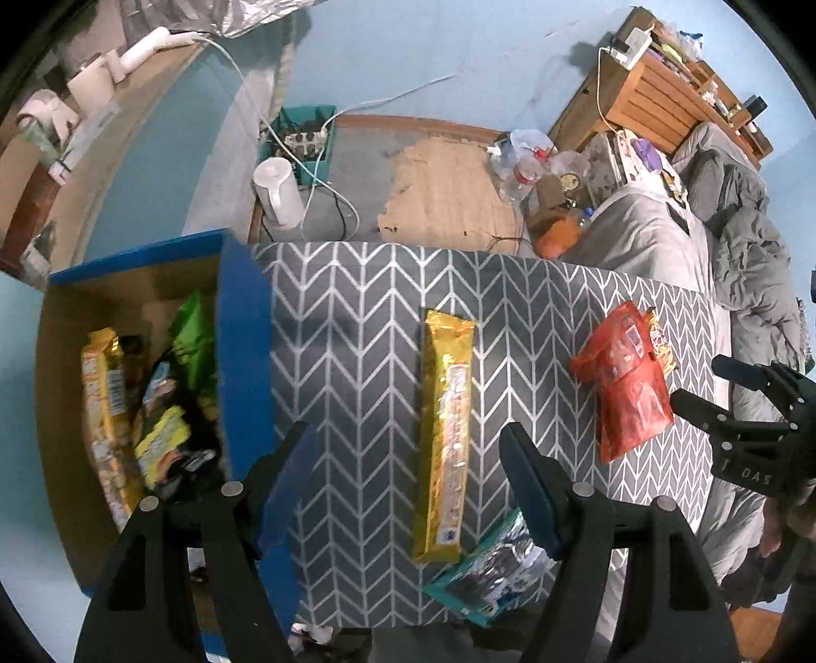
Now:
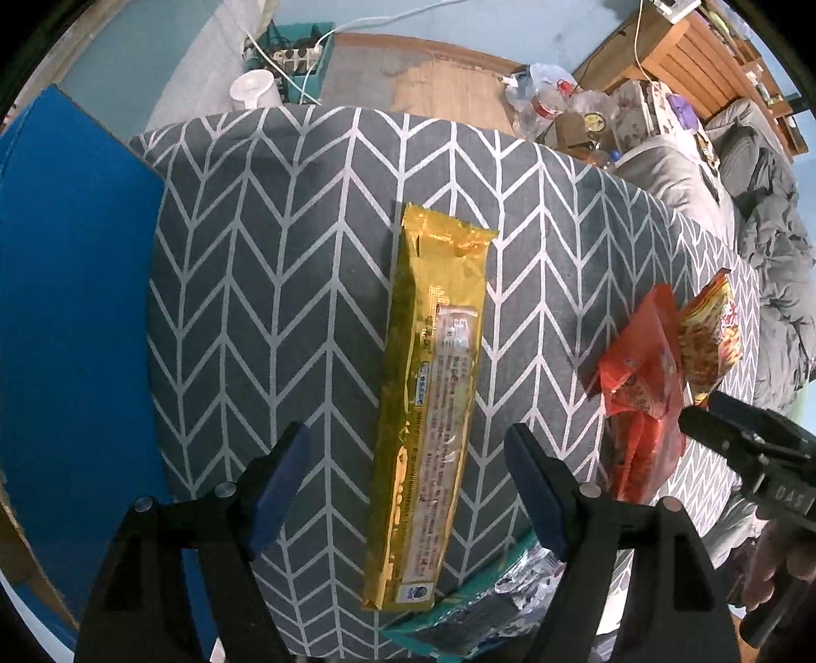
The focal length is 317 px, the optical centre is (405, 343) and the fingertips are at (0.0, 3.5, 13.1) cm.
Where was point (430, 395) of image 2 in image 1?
[447, 407]
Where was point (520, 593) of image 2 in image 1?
[520, 548]
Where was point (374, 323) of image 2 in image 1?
[414, 375]
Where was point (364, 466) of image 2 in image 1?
[413, 457]
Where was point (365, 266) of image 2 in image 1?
[407, 345]
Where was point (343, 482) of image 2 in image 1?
[400, 468]
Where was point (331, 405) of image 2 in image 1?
[393, 421]
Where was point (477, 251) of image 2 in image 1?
[467, 332]
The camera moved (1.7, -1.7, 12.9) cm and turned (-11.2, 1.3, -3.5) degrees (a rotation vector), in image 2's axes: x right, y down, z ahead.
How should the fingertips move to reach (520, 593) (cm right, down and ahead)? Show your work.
In image 1: (520, 548)
Lens distortion: too large to triangulate
Depth ≈ 15.4 cm
Right of the camera ≈ 7.9 cm
Down from the camera ≈ 17.0 cm
From the fingertips = (right, down, depth) - fingertips = (7.9, 17.0, 15.4) - (0.0, 3.5, 13.1) = (7.9, 13.5, 2.3) cm
Would the fingertips close on that exact spot? no
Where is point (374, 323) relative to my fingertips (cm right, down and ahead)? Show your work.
In image 1: (414, 375)
Lens distortion: small
Corrected for the turn = (414, 375) rotated by (11.2, -1.3, 3.5) degrees = (407, 313)
Shift in x = 407 - 374 = 33 px
Pixels from centre = 407 - 405 = 2 px
Depth = (focal length × move right - pixels from centre × move ahead) / shift = (317 × 1.7 - 2 × 12.9) / 33 = (538.9 - 25.8) / 33 = 513.1 / 33 = 15.5 cm
Right of the camera = (x - centre x) × depth / focal length = (374 - 405) × 15.5 / 317 = -1.5 cm
Down from the camera = (y - centre y) × depth / focal length = (323 - 343) × 15.5 / 317 = -1.0 cm
From the fingertips = (right, down, depth) - fingertips = (-1.5, -1.0, 15.5) - (0.0, 3.5, 13.1) = (-1.5, -4.5, 2.4) cm
Would the fingertips close on that exact spot? no
